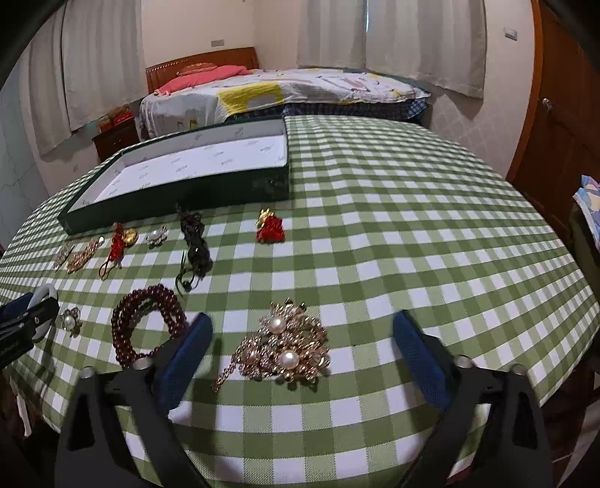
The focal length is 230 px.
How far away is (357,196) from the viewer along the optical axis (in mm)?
216

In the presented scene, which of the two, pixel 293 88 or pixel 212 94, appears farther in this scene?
pixel 293 88

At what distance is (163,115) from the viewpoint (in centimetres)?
96.5

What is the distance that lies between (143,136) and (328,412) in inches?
104.70

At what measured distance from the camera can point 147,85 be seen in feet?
4.83

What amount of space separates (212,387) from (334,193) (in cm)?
19.3

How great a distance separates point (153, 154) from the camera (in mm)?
335

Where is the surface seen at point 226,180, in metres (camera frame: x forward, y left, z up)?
(0.187, 0.067, 0.062)

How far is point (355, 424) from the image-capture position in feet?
0.28

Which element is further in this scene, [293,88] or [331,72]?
[331,72]

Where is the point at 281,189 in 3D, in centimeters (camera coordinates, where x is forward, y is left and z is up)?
(20.2, 2.0, 5.6)

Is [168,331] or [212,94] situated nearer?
[168,331]

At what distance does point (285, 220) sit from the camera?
0.632 ft

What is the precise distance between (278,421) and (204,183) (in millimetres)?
188

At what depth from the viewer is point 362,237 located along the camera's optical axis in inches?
6.94

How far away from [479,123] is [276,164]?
5.236 feet

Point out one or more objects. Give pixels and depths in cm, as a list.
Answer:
- large gold-and-pearl brooch (285, 347): 11.1 cm
- small red ornament (271, 227): 17.3 cm

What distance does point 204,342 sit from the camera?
0.09 metres
